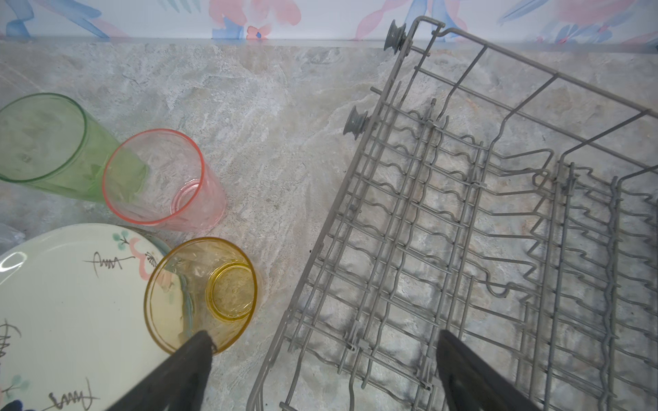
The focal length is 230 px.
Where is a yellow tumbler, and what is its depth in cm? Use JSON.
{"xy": [203, 295], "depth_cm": 25.0}
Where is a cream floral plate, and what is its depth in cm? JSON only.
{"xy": [71, 302], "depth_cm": 22.4}
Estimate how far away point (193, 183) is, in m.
0.29
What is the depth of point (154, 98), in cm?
32.0
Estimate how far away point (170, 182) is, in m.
0.29
